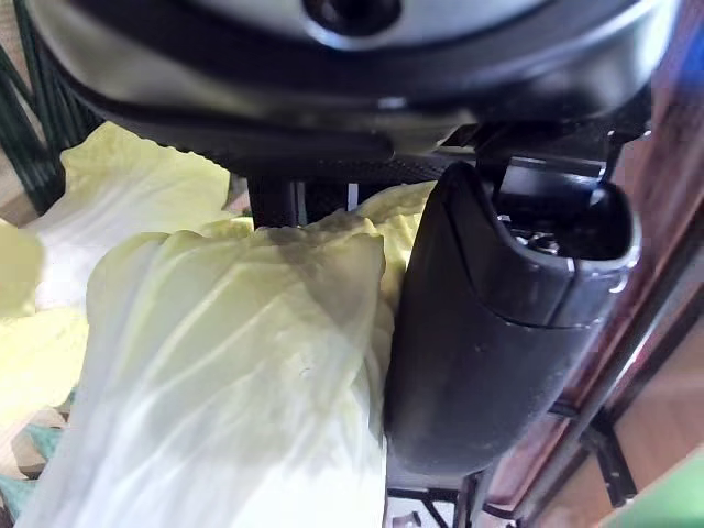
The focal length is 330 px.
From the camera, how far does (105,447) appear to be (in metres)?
0.061

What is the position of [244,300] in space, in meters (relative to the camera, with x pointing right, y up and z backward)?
(-0.025, -0.004, -0.068)

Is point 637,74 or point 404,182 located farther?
point 404,182

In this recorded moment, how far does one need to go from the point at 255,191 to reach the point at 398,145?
58 mm

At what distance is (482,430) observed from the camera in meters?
0.064

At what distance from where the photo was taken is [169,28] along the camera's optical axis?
0.038m

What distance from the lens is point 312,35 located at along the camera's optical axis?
39mm

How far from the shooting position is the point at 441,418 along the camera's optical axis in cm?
6.4

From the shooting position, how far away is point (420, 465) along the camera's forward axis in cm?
7.4

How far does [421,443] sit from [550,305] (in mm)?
41

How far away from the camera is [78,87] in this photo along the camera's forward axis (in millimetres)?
47

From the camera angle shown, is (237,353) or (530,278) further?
(237,353)

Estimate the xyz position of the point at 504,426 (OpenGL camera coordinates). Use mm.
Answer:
(26, -27, -63)

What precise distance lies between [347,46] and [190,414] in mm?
67

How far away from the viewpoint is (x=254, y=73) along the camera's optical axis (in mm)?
41

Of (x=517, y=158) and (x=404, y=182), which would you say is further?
(x=404, y=182)

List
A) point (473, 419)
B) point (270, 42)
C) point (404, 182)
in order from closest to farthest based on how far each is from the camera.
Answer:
1. point (270, 42)
2. point (473, 419)
3. point (404, 182)

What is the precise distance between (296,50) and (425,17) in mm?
16

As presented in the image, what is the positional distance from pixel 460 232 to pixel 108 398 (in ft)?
0.240

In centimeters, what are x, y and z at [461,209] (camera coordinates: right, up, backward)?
(1.5, 1.1, -5.1)

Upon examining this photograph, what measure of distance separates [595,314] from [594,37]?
0.036 meters

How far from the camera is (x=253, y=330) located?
0.066 m

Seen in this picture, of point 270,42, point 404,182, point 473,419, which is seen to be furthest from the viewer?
point 404,182
